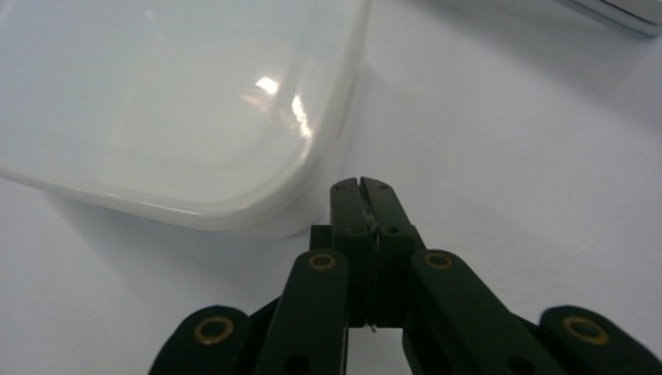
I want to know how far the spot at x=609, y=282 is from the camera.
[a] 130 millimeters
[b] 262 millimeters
[a] 130 millimeters
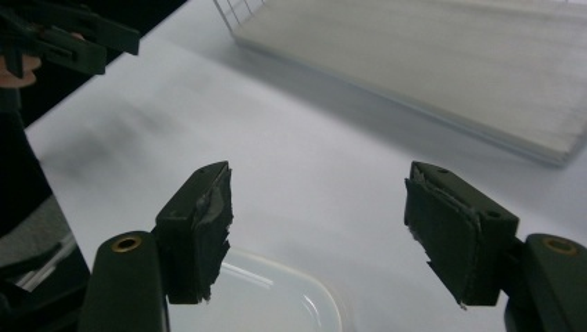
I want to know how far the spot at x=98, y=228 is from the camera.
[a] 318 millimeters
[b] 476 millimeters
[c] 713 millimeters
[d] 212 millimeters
[a] 318 millimeters
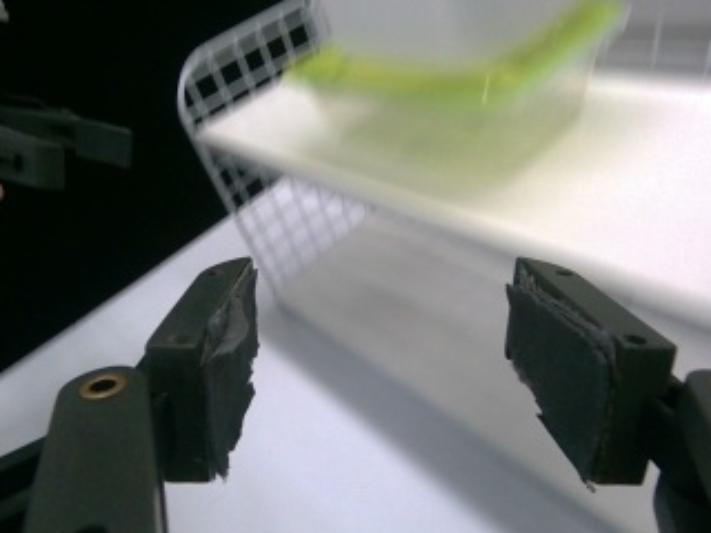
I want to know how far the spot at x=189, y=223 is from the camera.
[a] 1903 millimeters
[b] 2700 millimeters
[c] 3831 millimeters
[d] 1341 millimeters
[d] 1341 millimeters
